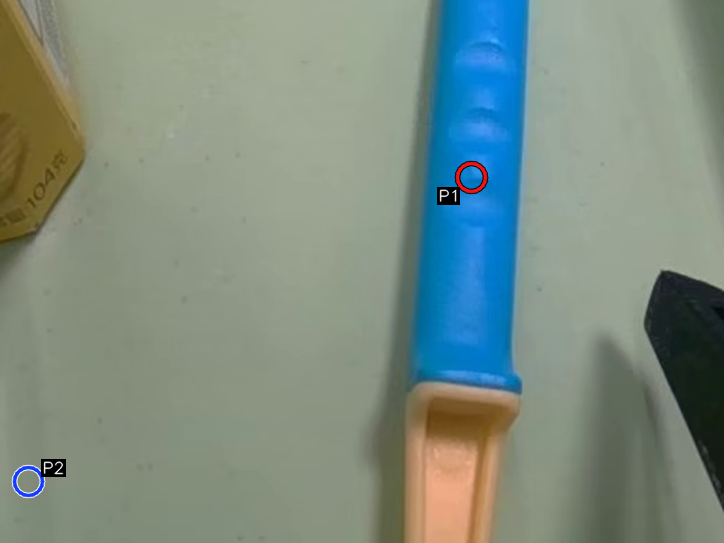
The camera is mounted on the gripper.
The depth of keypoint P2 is 127 millimetres.
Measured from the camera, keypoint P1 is 133 millimetres away.
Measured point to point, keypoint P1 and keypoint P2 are 79 millimetres apart.
